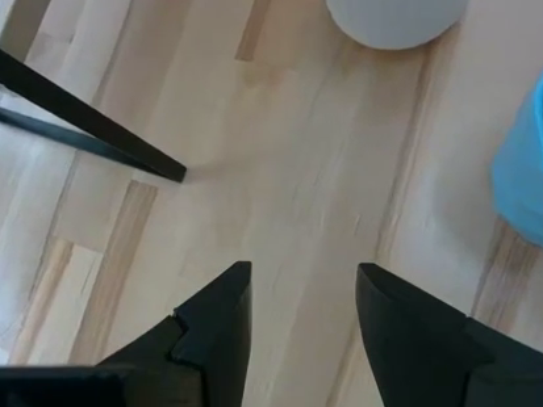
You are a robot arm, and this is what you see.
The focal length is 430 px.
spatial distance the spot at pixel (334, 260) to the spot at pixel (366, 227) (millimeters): 28
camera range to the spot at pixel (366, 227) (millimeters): 265
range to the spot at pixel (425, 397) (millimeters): 70
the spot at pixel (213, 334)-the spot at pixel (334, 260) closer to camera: spot at pixel (213, 334)
